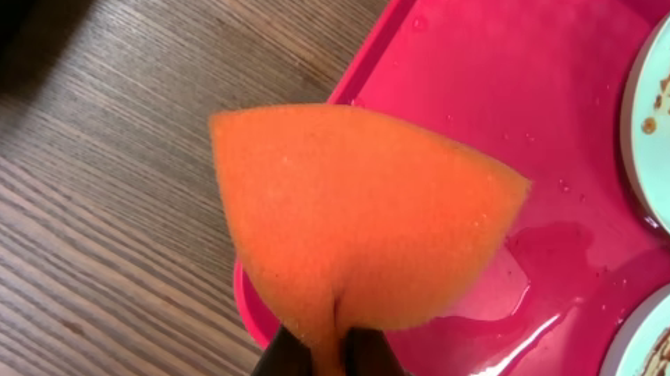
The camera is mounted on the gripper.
Seen from the camera, the spot at pixel (435,357) lies further off than the spot at pixel (443,226) by about 6.5 in.
Seen from the camera, the spot at pixel (166,106) lies further off than the spot at pixel (350,222) by about 5.4 in.
Seen from the camera, the spot at pixel (616,263) lies further off than the spot at pixel (167,251) by about 2.1 in.
In this image, the depth of the spot at pixel (601,75) is roughly 11.0 in.
